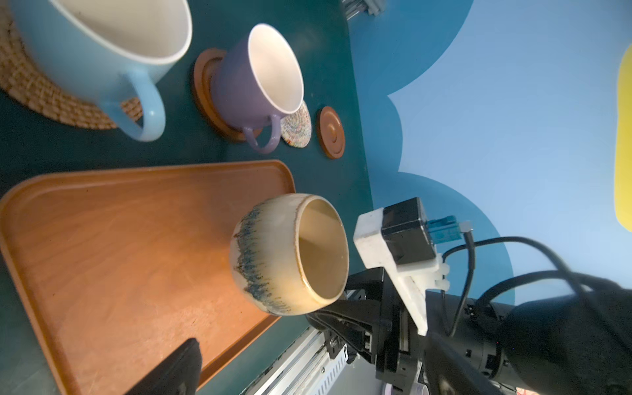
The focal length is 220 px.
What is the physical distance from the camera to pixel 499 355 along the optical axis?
0.522 ft

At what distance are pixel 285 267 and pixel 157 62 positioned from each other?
0.147 m

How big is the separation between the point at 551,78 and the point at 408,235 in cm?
63.3

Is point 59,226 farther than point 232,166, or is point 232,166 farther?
point 232,166

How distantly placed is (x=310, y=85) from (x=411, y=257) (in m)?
0.418

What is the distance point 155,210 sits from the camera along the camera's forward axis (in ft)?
0.725

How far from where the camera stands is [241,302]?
29.2cm

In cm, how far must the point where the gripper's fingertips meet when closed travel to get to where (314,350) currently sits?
36.6

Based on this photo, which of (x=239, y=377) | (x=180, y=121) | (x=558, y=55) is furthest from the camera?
(x=558, y=55)

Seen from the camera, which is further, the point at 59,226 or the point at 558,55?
the point at 558,55

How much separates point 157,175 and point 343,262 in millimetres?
204

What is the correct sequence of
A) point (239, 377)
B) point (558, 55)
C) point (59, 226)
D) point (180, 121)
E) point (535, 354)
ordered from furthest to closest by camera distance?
point (558, 55) → point (239, 377) → point (180, 121) → point (59, 226) → point (535, 354)

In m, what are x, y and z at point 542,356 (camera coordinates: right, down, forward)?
(0.132, 0.074, 0.126)

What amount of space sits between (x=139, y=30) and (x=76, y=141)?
0.097 m

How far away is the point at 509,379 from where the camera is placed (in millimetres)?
157

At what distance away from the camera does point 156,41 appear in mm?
160

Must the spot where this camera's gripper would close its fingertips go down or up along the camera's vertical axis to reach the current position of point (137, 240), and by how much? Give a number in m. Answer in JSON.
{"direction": "up", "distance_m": 0.031}

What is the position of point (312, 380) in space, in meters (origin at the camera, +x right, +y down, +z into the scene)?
(0.002, 0.278, 0.403)

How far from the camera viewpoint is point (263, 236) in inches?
6.46

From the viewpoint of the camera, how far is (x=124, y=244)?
200mm

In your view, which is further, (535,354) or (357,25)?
(357,25)

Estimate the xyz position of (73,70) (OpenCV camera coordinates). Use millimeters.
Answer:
(-146, -85, 136)

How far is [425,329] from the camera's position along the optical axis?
17.0 centimetres

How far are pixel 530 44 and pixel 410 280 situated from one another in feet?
2.121

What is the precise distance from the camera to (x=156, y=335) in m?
0.215

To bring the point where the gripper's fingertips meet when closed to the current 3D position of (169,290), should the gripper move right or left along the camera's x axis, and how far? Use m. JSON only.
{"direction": "left", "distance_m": 0.146}

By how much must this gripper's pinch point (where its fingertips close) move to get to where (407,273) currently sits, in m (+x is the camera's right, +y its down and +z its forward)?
(0.063, -0.016, 0.050)
